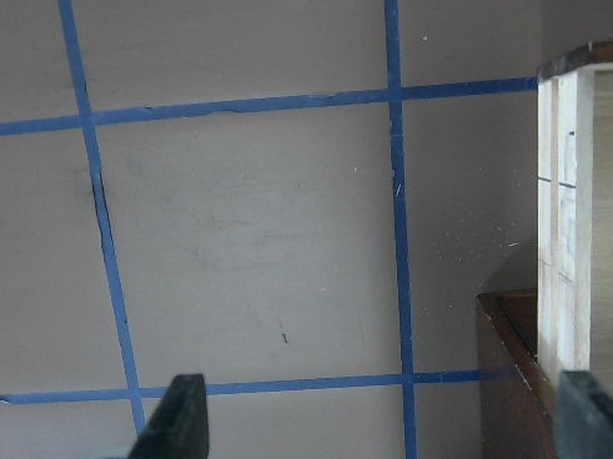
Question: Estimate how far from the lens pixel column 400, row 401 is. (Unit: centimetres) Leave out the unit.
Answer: 49.6

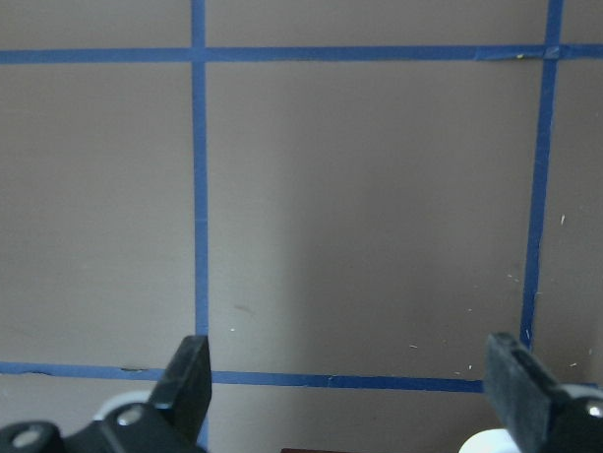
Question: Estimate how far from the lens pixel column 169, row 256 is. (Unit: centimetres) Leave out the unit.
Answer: 34.6

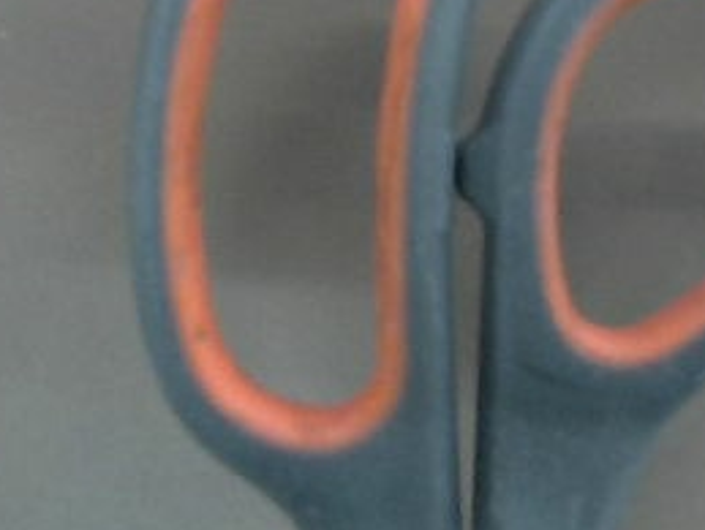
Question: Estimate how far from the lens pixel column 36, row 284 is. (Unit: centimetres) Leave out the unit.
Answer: 17.9

